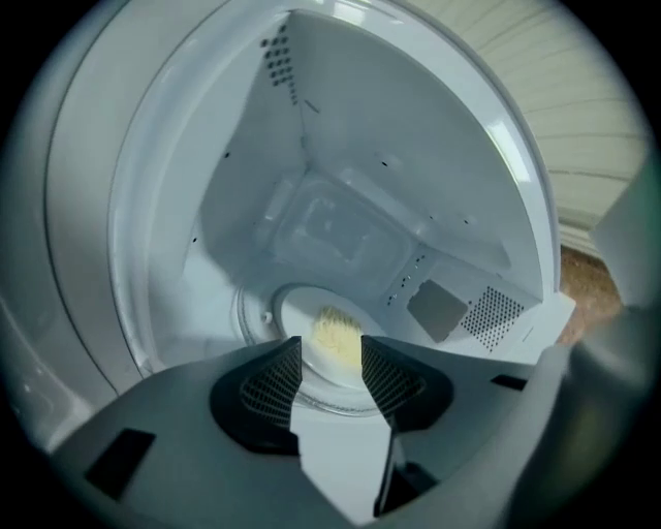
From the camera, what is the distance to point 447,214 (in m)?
0.160

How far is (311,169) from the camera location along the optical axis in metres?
0.239

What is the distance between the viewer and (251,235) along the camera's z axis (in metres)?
0.201

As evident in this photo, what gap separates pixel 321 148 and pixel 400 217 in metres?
0.176

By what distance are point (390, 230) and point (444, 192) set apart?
0.175 meters

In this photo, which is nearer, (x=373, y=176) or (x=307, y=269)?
(x=373, y=176)

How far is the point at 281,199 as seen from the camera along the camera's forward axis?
9.04 inches

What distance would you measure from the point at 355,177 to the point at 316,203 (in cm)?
9.1

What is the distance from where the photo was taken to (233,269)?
0.158 meters

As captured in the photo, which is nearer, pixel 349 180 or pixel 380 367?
pixel 380 367

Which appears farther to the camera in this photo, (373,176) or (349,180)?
(349,180)

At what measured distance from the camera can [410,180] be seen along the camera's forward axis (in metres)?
0.150

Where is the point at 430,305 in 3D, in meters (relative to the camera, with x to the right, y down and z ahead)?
(0.161, 0.072, 0.228)

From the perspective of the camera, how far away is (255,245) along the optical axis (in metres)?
0.227

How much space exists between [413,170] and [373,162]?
48 mm

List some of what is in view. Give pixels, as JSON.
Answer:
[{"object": "white plate", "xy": [293, 309]}]

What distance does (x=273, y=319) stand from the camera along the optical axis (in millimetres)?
141

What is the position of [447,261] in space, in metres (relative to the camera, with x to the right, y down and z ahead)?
(0.199, 0.000, 0.235)
